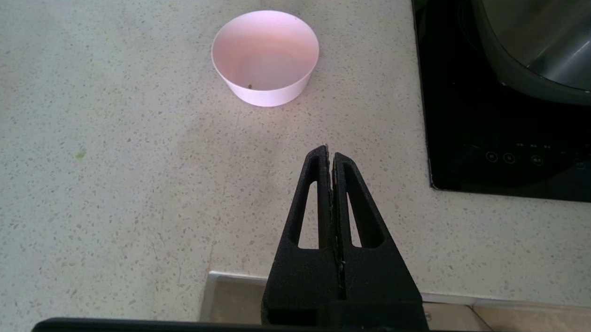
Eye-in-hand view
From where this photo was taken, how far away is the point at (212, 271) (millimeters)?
265 millimeters

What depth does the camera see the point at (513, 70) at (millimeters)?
329 millimeters

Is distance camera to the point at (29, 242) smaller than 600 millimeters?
Yes

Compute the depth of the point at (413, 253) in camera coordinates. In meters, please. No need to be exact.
0.27 meters

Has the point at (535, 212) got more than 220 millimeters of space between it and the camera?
Yes

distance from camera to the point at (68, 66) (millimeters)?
373 millimeters

